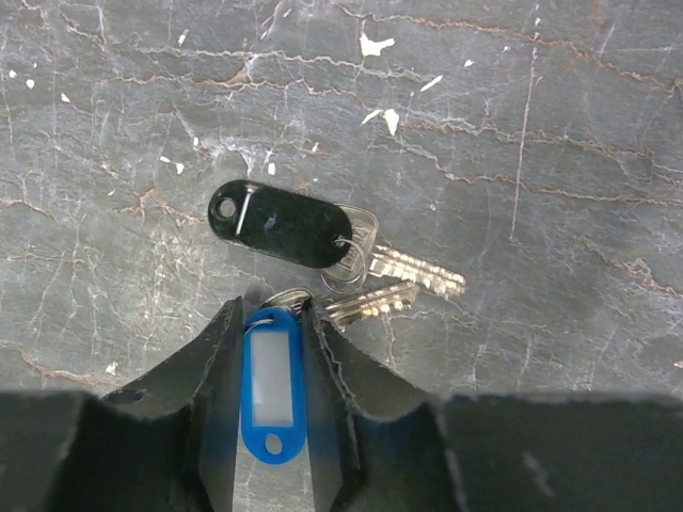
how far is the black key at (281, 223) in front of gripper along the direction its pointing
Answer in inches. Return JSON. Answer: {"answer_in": 0.9}
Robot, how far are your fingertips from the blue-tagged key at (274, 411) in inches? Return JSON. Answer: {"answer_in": 1.3}
